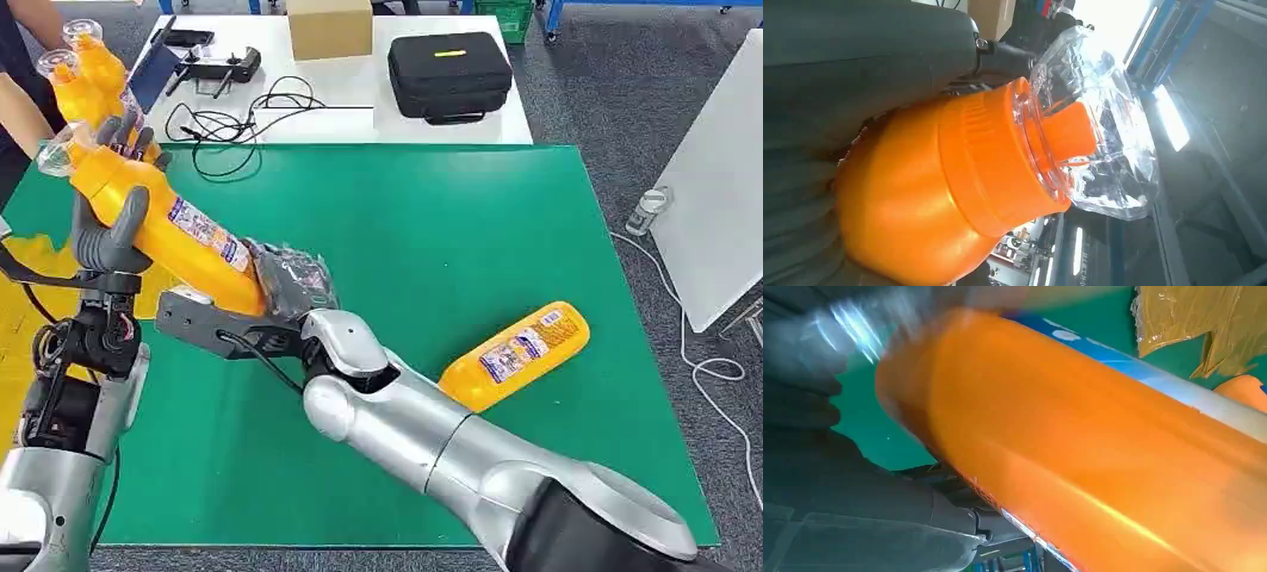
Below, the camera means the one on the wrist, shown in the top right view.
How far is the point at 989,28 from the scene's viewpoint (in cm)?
100.1
